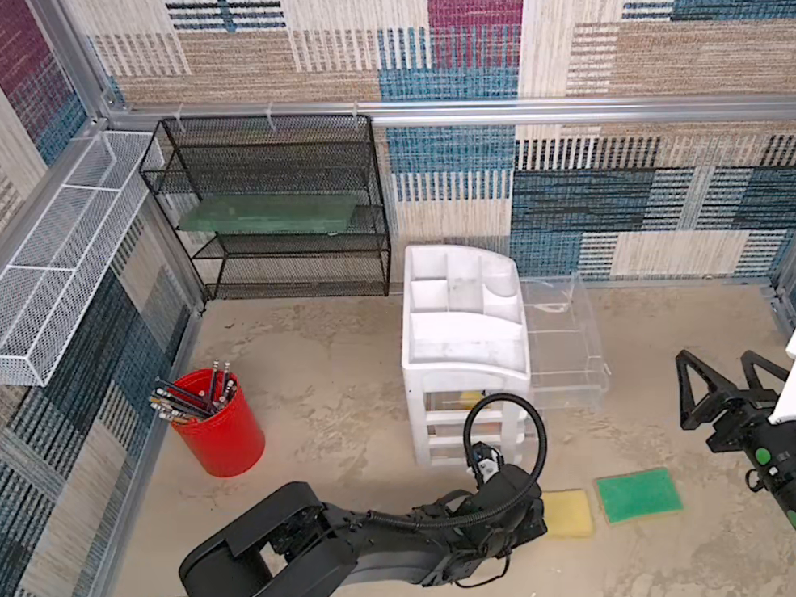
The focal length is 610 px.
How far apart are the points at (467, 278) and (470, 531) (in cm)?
40.0
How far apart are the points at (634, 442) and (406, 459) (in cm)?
37.6
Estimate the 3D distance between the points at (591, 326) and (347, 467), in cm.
44.6
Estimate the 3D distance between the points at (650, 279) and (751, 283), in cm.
20.3
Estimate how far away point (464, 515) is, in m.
0.723
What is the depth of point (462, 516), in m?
0.724
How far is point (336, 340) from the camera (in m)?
1.156
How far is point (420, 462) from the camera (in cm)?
97.7
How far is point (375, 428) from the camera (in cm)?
103.7
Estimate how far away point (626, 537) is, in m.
0.910
